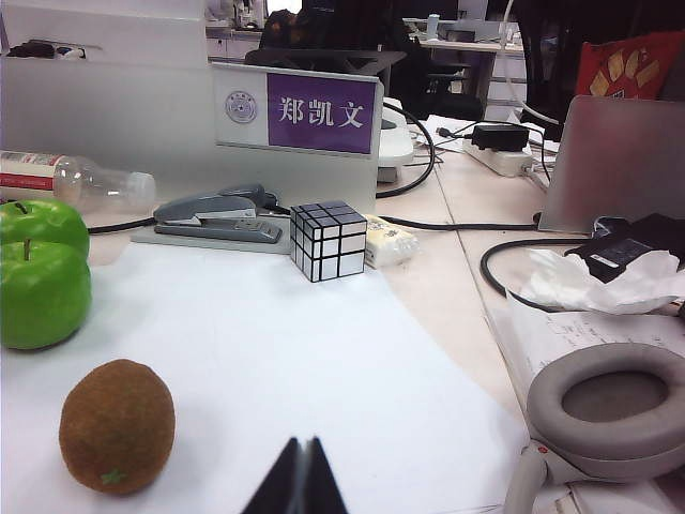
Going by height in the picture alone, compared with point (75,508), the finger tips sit higher.
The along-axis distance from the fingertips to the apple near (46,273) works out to 21.6 centimetres.
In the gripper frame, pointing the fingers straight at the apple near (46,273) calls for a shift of 20.5 centimetres left and 10.6 centimetres down.
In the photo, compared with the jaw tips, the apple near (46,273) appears higher.
